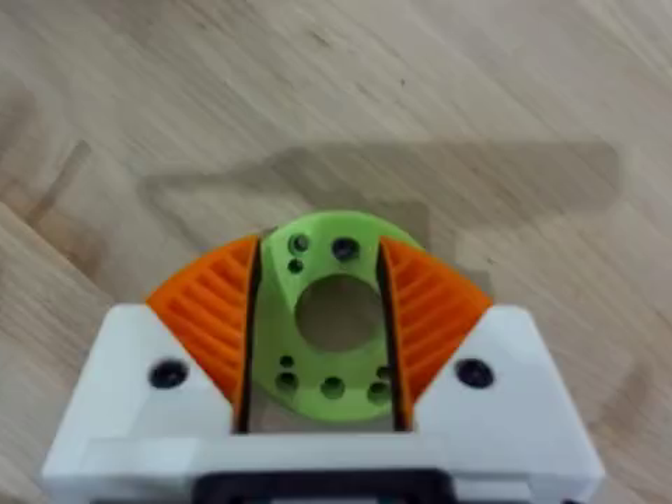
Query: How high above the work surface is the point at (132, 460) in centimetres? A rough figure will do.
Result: It's 14 cm up.
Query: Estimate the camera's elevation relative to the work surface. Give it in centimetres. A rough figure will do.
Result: The camera is at 22 cm.
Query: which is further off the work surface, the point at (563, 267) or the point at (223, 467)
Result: The point at (223, 467) is higher.
